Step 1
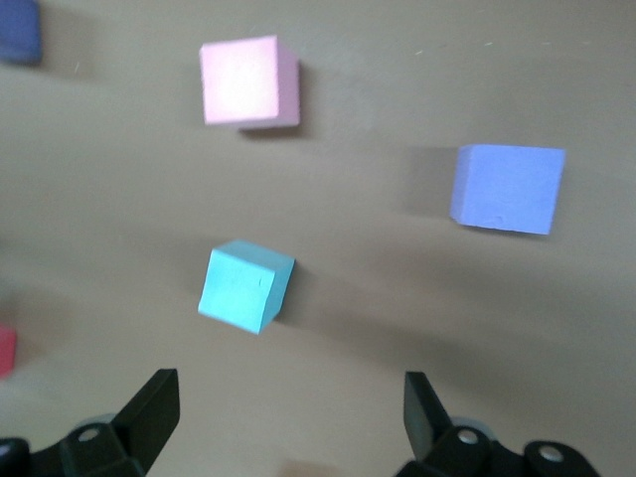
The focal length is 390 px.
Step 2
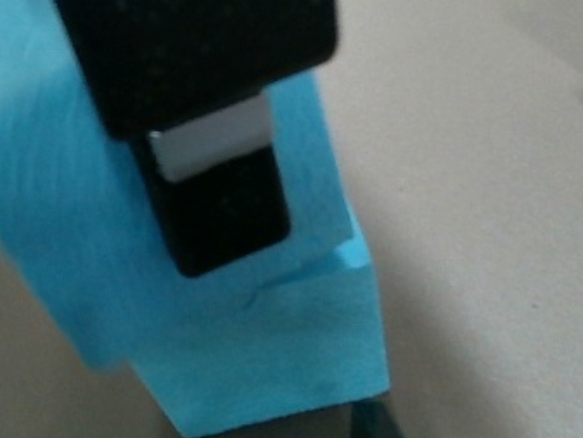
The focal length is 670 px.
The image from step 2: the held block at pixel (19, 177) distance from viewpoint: 9.8 centimeters
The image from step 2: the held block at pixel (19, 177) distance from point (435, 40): 22.0 centimeters
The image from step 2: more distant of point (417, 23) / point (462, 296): point (417, 23)
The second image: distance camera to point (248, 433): 19.0 centimeters
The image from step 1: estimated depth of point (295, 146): 36.5 centimeters
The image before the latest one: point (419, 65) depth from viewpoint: 32.9 centimeters
